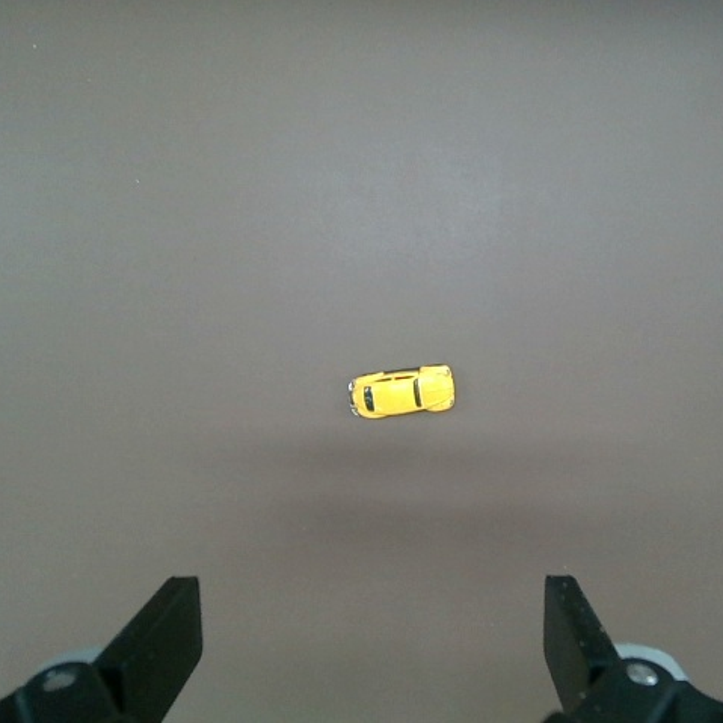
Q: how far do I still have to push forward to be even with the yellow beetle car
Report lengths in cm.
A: About 43.0cm
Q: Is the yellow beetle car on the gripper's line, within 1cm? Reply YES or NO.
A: NO
